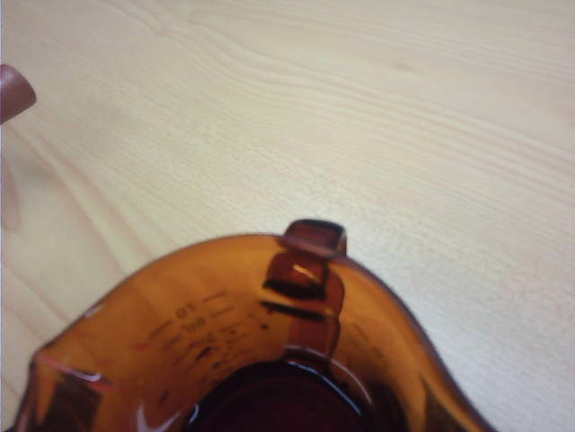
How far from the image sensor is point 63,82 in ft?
0.82

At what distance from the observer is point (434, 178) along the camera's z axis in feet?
0.54

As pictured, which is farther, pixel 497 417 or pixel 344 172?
pixel 344 172

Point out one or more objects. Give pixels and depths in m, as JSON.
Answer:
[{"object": "grenadine", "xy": [279, 400], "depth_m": 0.103}]

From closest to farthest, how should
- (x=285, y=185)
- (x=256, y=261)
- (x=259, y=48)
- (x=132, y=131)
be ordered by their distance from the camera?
(x=256, y=261)
(x=285, y=185)
(x=132, y=131)
(x=259, y=48)

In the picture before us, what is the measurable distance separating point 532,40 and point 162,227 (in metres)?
0.22

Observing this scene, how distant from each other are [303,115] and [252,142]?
1.18 inches

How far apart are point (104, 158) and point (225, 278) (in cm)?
14.7

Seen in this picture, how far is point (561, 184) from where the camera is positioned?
156 mm

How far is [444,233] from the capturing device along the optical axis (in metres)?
0.15

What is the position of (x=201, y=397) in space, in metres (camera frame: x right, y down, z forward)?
(-0.021, 0.041, 0.093)

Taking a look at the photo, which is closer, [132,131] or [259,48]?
[132,131]

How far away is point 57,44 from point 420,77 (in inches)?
9.75

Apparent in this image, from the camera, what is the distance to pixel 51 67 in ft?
0.87

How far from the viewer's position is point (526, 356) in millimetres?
116

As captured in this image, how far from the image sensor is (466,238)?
5.70 inches

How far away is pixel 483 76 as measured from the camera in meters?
0.21

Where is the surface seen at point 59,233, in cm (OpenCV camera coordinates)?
(-9.5, 0.8, 16.7)
